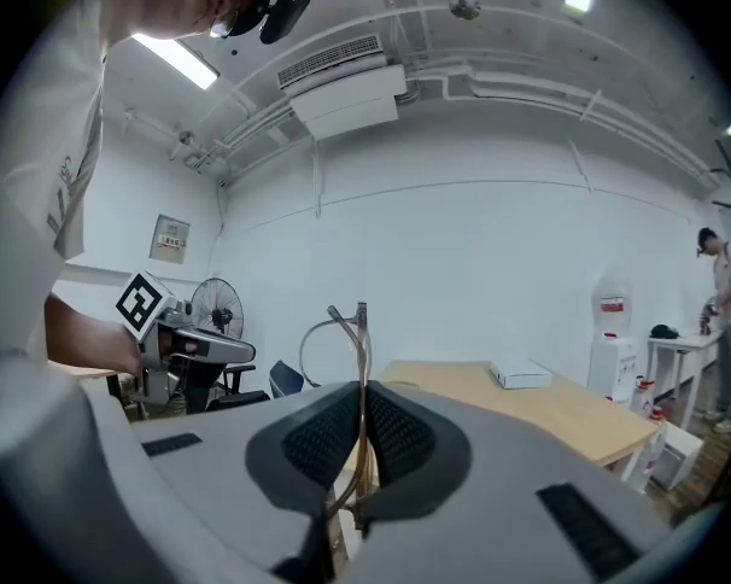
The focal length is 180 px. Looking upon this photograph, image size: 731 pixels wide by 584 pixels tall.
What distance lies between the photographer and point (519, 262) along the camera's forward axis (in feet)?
3.53

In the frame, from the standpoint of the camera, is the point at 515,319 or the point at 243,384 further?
the point at 243,384

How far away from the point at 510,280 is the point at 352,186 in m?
1.56

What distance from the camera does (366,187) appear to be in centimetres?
153.9

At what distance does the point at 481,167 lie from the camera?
1216 mm

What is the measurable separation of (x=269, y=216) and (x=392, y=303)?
5.635 feet

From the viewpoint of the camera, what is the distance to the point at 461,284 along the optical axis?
120.5 cm

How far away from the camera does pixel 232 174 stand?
6.577 feet

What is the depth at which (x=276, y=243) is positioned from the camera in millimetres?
1796

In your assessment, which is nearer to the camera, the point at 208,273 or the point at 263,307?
the point at 263,307

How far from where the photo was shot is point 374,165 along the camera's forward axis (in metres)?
1.54

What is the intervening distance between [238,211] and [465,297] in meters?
2.90

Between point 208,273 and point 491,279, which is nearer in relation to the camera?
point 491,279

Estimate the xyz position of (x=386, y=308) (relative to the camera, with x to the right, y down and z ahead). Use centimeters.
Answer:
(16.0, 12.3, 136.3)

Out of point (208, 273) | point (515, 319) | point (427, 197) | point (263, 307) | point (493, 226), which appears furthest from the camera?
point (208, 273)

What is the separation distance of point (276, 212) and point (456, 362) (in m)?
2.26

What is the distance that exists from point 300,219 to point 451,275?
150.7cm

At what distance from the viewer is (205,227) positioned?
1.98 m

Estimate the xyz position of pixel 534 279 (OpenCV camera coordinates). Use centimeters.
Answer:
(122.3, -9.5, 102.4)

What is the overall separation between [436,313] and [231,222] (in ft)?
9.25

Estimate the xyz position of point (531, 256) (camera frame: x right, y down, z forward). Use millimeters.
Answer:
(1219, -266, 1045)

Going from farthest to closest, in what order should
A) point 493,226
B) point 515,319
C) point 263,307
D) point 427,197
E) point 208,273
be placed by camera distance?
1. point 208,273
2. point 263,307
3. point 427,197
4. point 493,226
5. point 515,319

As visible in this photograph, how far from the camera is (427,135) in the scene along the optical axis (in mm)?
1400
